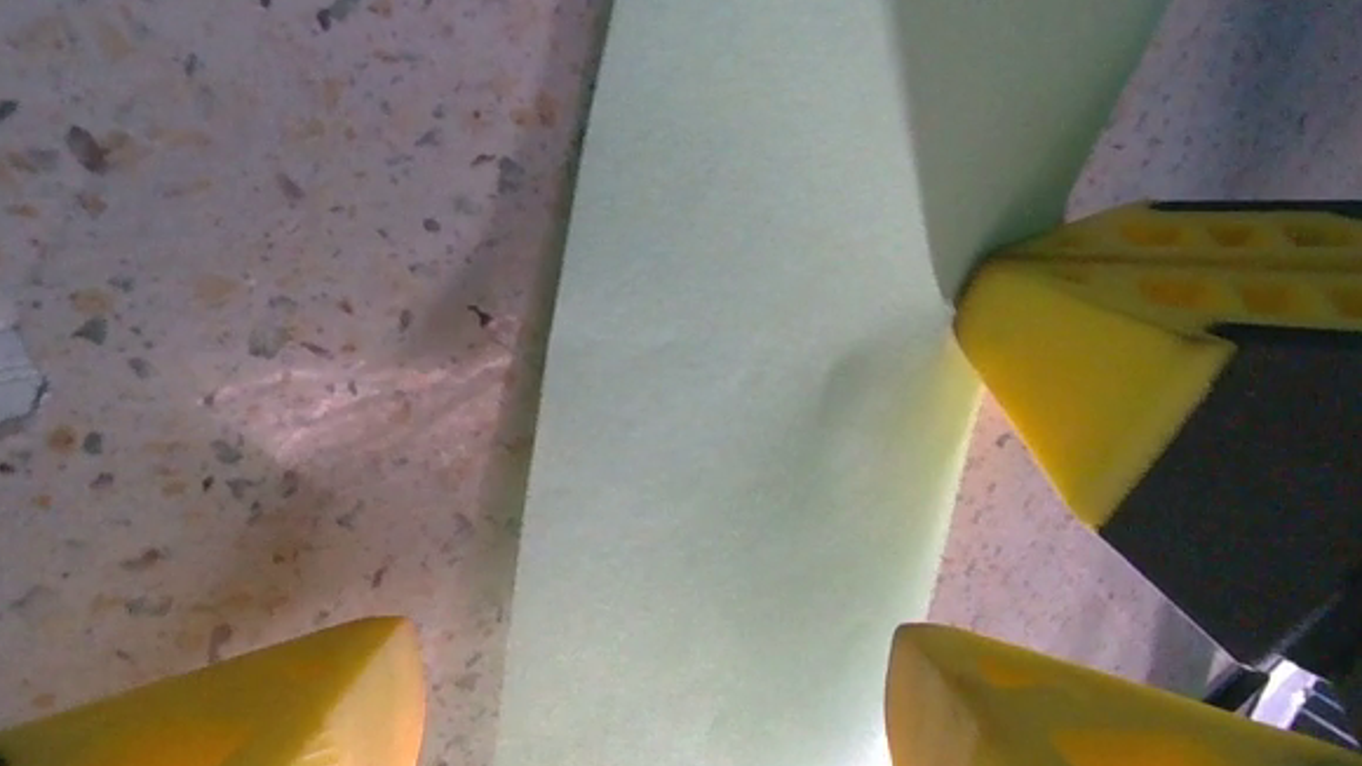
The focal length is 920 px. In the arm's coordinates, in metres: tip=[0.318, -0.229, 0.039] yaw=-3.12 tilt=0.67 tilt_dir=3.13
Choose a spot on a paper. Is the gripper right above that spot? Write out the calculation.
Paper: at (757, 407)
Where the gripper would land: (513, 530)
Offset right in the image ~ 0.038 m
Offset up in the image ~ 0.004 m
Image right, in the arm's axes = (cos(yaw), sin(yaw)) = (cos(-3.12), sin(-3.12)) = (-1.000, -0.022)
Image up, in the arm's axes = (-sin(yaw), cos(yaw)) = (0.022, -1.000)
Move = offset right * image right + offset up * image up = 0.038 * (-1.000, -0.022) + 0.004 * (0.022, -1.000) = (-0.038, -0.005) m
Target = tip + move = (0.318, -0.229) + (-0.038, -0.005) = (0.280, -0.234) m
Length of the move = sqrt((-0.038)**2 + (-0.005)**2) = 0.038 m
Lined up (within 0.02 m)? 0.038 >= 0.02, so no
